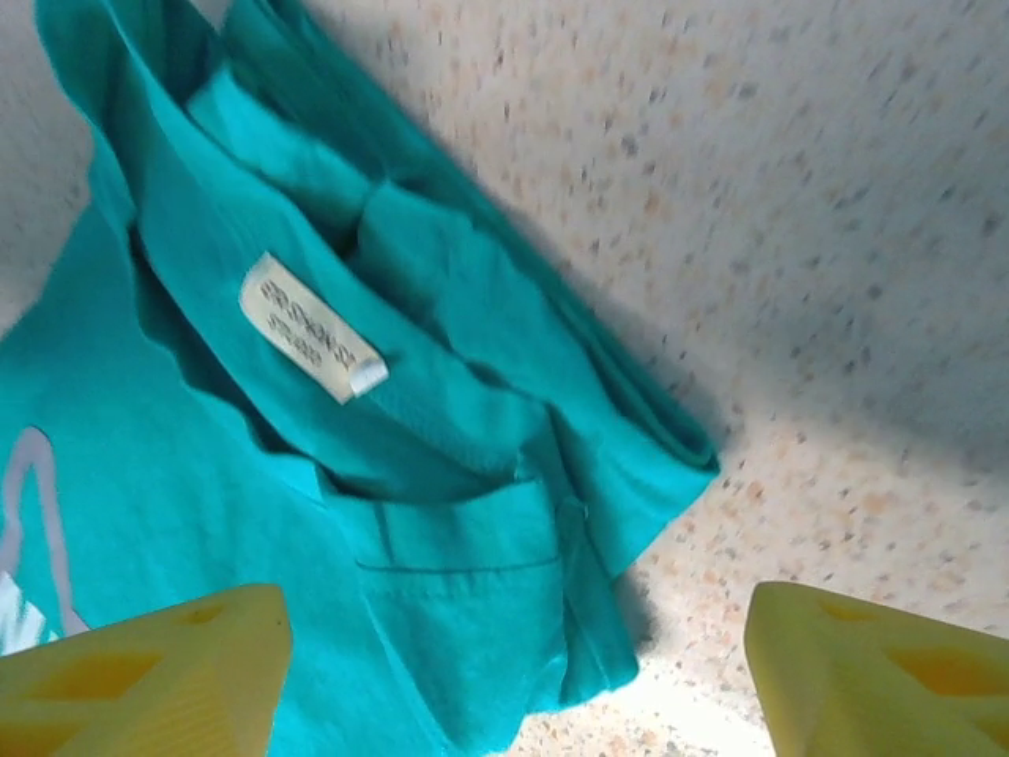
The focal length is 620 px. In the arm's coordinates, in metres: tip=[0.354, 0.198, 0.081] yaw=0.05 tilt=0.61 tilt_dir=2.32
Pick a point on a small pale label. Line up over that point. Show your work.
Small pale label: pixel (311, 328)
Where the gripper would land: (616, 528)
Error right in the image ≈ -0.073 m
Error up in the image ≈ 0.049 m
Image right, in the arm's axes = (cos(yaw), sin(yaw)) = (cos(0.05), sin(0.05)) = (0.999, 0.050)
Image up, in the arm's axes = (-sin(yaw), cos(yaw)) = (-0.050, 0.999)
Move = error right * image right + error up * image up = -0.073 * (0.999, 0.050) + 0.049 * (-0.050, 0.999) = (-0.075, 0.045) m
Goal = tip + move = (0.354, 0.198) + (-0.075, 0.045) = (0.279, 0.243) m
Length of the move = sqrt((-0.075)^2 + 0.045^2) = 0.087 m
Lined up already (within 0.02 m)? 0.087 >= 0.02, so no
